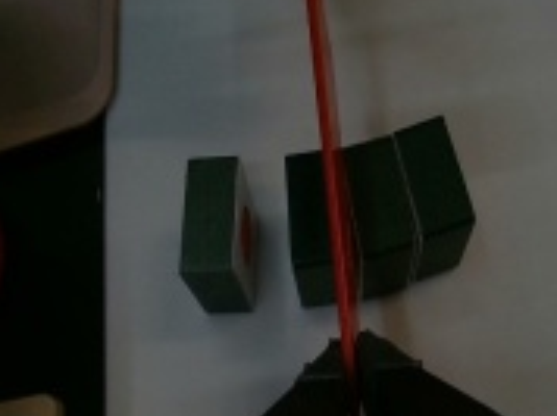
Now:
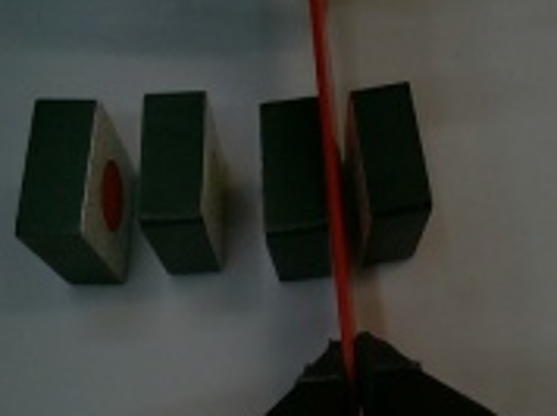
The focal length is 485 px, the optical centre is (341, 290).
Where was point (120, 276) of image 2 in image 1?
[251, 300]
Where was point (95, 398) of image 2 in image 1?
[236, 406]
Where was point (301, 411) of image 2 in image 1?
on the gripper
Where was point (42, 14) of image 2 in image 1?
[167, 84]
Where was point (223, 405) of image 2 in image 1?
hidden
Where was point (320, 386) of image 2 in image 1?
on the gripper
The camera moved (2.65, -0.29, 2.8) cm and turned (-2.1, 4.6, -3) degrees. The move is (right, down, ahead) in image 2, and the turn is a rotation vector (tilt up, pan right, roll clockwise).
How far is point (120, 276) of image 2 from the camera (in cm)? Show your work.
In image 1: (251, 300)
Lens distortion: small
Without the rotation = (251, 300) rotated by (2.1, -4.6, 3) degrees = (210, 276)
Disparity in x = 210 − 120 = 90 px
Pixels from centre = 210 − 341 = -131 px
Depth = (focal length × move right − pixels from centre × move ahead) ÷ disparity = (485 × 2.65 − (-131) × 2.8) ÷ 90 = (1285.25 − (-366.8)) ÷ 90 = 1652.05 ÷ 90 = 18.4 cm
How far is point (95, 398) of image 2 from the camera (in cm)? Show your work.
In image 1: (236, 406)
Lens distortion: small, but non-square pixels can throw off triangulation
Estimated depth ≈ 17.5 cm
